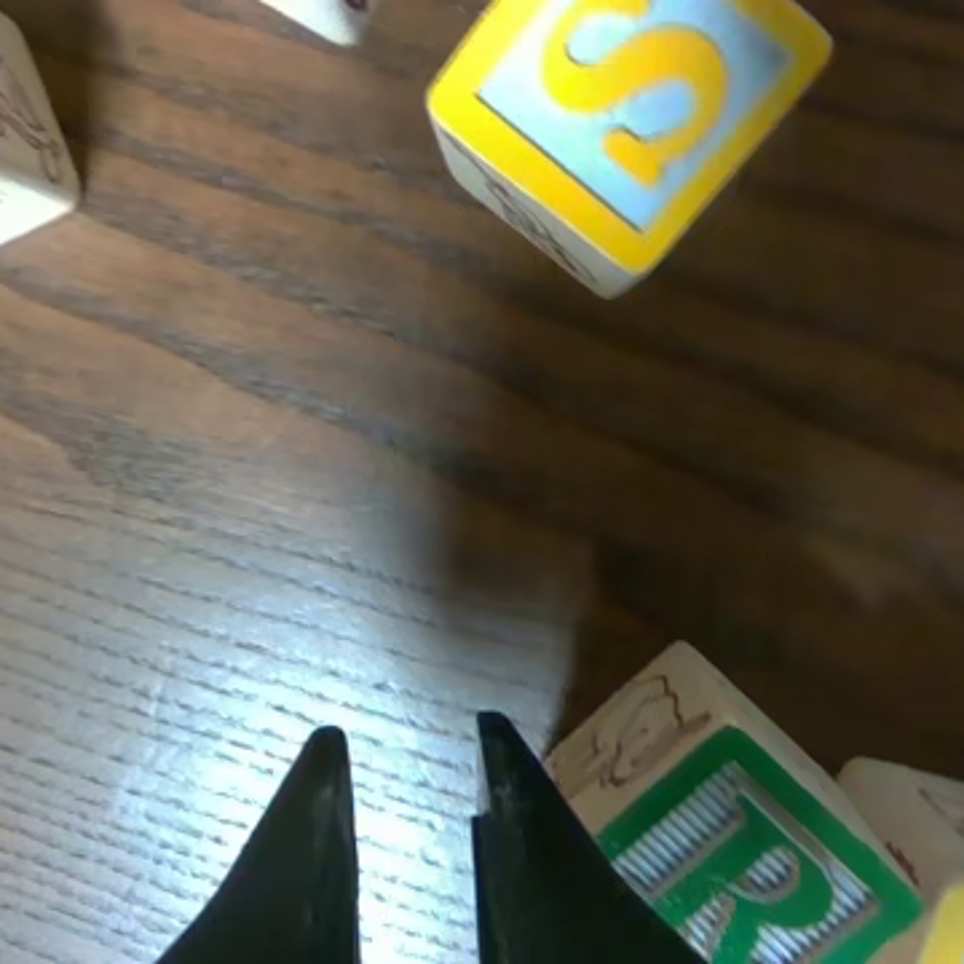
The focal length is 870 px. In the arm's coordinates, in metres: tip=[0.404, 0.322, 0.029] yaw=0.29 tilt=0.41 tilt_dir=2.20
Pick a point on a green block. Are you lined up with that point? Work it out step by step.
Green block: pixel (753, 871)
Spot straight below the gripper: (418, 703)
Offset right in the picture ≈ 0.040 m
Offset up in the picture ≈ -0.008 m
Picture right, in the arm's axes = (cos(yaw), sin(yaw)) = (cos(0.29), sin(0.29)) = (0.958, 0.286)
Picture up, in the arm's axes = (-sin(yaw), cos(yaw)) = (-0.286, 0.958)
Move = offset right · picture right + offset up · picture up = 0.040 · (0.958, 0.286) + (-0.008) · (-0.286, 0.958) = (0.041, 0.004) m
Goal = tip + move = (0.404, 0.322) + (0.041, 0.004) = (0.445, 0.326) m
Length of the move = √(0.041² + 0.004²) = 0.041 m
Lined up (within 0.02 m)? 0.041 ≥ 0.02, so no
